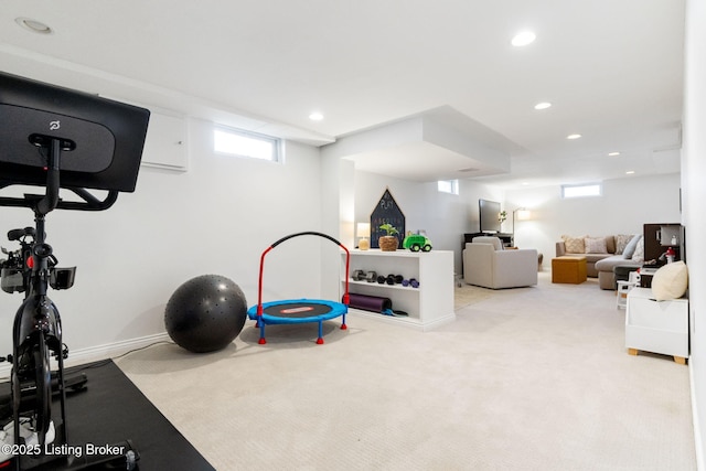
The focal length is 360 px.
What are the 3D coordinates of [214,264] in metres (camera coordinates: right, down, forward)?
(-1.49, 0.31, 3.83)

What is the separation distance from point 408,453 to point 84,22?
298 centimetres

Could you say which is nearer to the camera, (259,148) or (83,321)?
(83,321)

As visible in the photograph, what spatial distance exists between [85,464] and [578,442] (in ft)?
6.95

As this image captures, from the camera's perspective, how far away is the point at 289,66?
8.86 feet

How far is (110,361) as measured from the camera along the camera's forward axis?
2727 millimetres

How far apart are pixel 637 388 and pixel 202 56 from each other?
12.1 feet

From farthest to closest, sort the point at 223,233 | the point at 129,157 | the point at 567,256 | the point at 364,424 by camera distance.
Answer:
the point at 567,256 → the point at 223,233 → the point at 364,424 → the point at 129,157

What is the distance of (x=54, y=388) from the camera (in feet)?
6.09

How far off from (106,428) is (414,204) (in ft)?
19.1

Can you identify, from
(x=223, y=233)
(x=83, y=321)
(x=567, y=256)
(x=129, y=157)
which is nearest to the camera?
(x=129, y=157)

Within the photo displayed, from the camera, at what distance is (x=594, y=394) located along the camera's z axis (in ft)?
7.31

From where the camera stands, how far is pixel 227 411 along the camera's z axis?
205cm

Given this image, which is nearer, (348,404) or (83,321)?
(348,404)

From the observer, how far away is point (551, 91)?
315cm

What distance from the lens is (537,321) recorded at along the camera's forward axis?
4.09 metres

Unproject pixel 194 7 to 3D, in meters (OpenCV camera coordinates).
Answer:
(-0.89, -1.28, 1.99)

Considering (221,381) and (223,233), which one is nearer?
(221,381)

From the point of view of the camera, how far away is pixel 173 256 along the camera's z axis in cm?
354

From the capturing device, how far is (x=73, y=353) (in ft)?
9.70

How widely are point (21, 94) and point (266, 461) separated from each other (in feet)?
5.42

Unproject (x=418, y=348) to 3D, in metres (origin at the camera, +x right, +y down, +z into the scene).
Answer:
(0.59, 1.01, 3.18)

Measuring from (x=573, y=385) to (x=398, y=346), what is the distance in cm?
135
